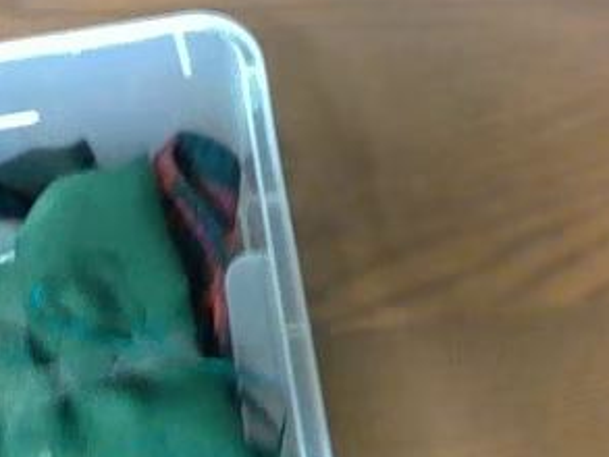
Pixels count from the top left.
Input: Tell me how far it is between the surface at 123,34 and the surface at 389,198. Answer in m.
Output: roughly 0.183 metres
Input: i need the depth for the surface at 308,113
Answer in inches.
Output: roughly 16.8 inches
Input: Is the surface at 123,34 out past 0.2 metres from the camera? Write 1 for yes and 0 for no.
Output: 1
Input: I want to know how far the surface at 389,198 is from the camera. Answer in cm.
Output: roughly 40.3 centimetres
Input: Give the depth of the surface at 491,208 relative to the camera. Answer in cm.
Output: roughly 40.0 centimetres
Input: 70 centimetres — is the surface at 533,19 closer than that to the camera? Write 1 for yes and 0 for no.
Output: 1
